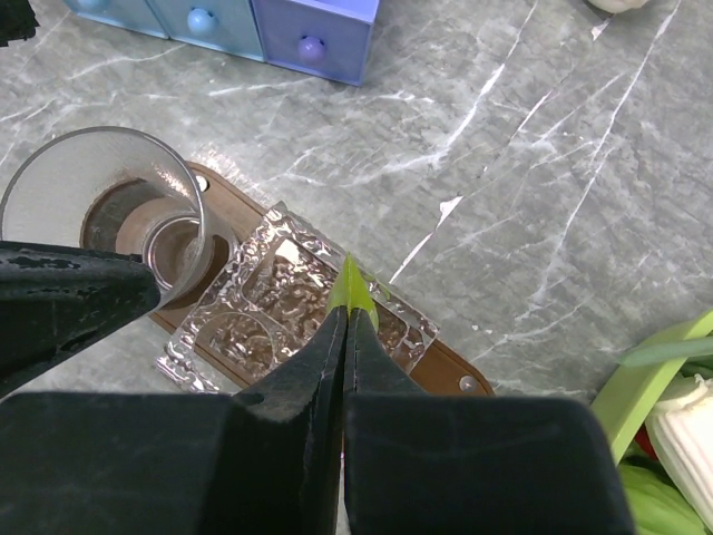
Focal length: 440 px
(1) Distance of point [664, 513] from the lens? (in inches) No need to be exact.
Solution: 9 in
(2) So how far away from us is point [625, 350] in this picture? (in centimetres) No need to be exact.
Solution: 33 cm
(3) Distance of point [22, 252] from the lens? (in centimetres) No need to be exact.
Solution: 6 cm
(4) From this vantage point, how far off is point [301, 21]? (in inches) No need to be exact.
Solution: 11 in
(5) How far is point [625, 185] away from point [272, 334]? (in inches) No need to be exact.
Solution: 12 in
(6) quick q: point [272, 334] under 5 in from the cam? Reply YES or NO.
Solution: NO
